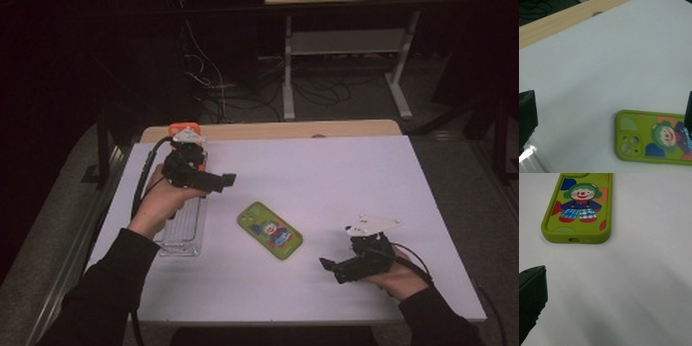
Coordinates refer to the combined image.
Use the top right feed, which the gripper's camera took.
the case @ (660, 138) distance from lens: 24 cm.
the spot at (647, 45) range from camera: 36 cm.
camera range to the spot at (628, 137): 23 cm.
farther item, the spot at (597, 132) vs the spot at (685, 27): The spot at (685, 27).
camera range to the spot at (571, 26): 40 cm.
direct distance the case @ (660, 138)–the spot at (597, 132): 9 cm.
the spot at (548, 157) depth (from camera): 22 cm.
